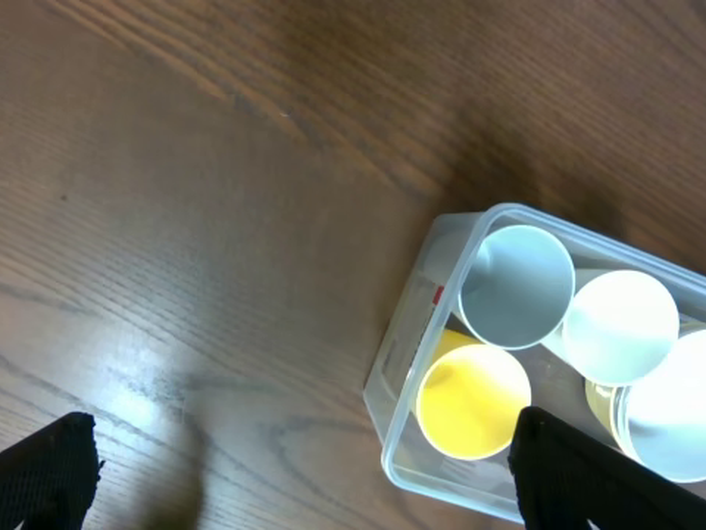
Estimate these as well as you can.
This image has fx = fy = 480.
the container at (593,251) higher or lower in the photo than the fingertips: higher
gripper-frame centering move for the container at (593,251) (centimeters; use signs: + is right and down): 18.5, 4.9
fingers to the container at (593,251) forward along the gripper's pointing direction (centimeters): 19.8
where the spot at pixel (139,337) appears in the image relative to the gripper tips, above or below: above
